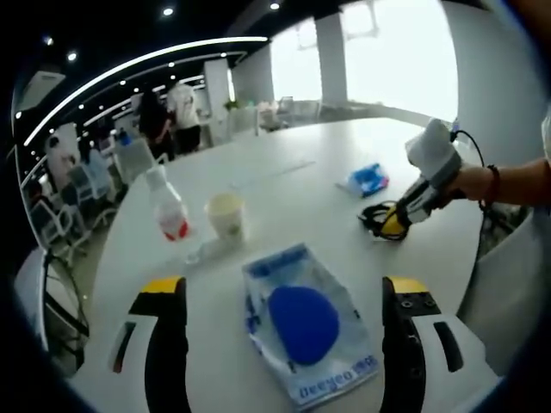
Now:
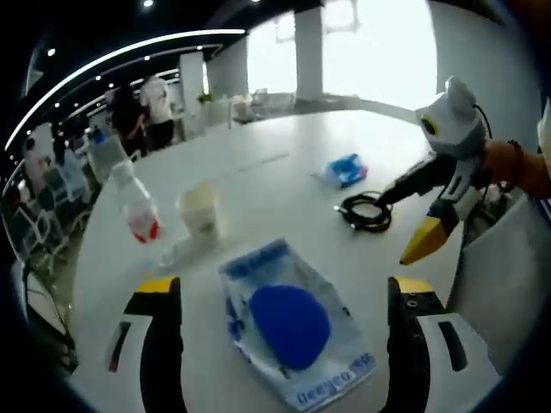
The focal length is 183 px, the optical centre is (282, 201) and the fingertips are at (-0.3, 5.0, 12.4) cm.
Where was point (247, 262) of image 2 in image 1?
[269, 263]
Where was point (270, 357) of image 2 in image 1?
[281, 351]
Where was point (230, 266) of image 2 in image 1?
[253, 266]
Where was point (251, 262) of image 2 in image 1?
[273, 264]
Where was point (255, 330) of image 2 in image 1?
[270, 326]
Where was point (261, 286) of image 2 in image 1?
[279, 286]
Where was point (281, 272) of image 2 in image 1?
[300, 274]
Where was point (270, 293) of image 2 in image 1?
[287, 293]
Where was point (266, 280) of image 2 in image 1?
[285, 281]
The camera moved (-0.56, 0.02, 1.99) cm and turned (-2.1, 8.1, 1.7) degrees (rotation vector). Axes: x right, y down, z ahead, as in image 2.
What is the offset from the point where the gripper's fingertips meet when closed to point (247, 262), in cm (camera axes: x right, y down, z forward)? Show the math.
In image 1: (269, 263)
Lens distortion: small
Corrected for the turn = (269, 263) rotated by (2.1, -8.1, -1.7) degrees = (245, 257)
Shift in y = 257 - 262 = -5 px, too small to triangulate
Estimated depth: about 22.1 cm
Right of the camera: about -4.5 cm
Down from the camera: about 7.7 cm
From the fingertips = (right, down, depth) - fingertips = (-4.5, 7.7, 22.1) - (-0.3, 5.0, 12.4) = (-4.2, 2.7, 9.7) cm
Between the fingers? no
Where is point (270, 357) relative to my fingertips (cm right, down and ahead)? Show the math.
In image 1: (281, 351)
Lens distortion: too large to triangulate
Estimated depth: about 13.8 cm
Right of the camera: about -1.3 cm
Down from the camera: about 16.2 cm
From the fingertips = (right, down, depth) - fingertips = (-1.3, 16.2, 13.8) - (-0.3, 5.0, 12.4) = (-1.0, 11.2, 1.4) cm
Between the fingers? no
